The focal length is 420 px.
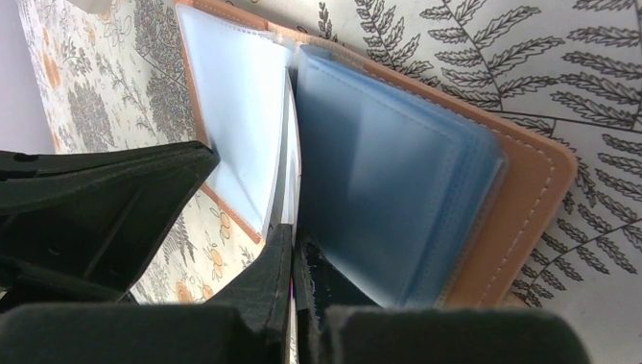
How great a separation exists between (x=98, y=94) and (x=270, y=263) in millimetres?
318

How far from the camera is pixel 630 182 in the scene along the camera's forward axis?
8.3 centimetres

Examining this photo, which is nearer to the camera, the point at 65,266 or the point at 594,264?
the point at 594,264

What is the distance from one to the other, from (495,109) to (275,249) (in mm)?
65

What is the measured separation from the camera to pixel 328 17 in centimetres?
12.8

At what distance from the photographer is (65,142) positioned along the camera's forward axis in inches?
21.05

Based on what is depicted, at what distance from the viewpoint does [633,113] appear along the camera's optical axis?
0.079 m

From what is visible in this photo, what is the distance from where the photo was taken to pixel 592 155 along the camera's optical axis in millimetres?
86

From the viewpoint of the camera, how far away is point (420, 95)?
108mm

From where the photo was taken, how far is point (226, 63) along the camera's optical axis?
15.9cm

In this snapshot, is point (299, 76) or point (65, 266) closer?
point (299, 76)

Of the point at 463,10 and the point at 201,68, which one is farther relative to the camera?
the point at 201,68

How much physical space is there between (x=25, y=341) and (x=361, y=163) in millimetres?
97

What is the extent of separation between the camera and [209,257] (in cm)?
25.8

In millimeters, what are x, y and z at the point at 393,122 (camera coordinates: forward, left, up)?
(106, -18, 15)

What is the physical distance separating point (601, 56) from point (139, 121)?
272 millimetres

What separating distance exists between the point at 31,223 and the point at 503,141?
0.174 metres

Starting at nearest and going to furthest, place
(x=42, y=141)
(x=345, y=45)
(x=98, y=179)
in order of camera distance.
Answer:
(x=345, y=45)
(x=98, y=179)
(x=42, y=141)

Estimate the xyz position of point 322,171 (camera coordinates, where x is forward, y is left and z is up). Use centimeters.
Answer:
(13.3, 0.0, 0.3)

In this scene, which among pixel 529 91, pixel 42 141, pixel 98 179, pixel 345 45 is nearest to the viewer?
pixel 529 91

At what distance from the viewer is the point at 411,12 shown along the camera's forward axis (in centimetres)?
10.7

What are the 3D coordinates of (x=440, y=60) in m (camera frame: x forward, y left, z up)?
(0.105, -0.030, 0.030)

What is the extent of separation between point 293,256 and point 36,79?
63.6 centimetres
